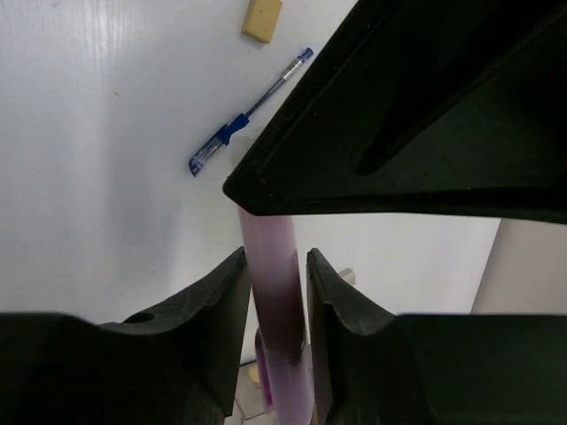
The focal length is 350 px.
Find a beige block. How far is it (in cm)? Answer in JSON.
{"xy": [262, 13], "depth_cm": 26.5}
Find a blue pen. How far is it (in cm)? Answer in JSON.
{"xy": [221, 139], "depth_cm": 28.5}
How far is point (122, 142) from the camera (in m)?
0.254
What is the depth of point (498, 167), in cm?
7.3
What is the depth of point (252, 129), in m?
0.298
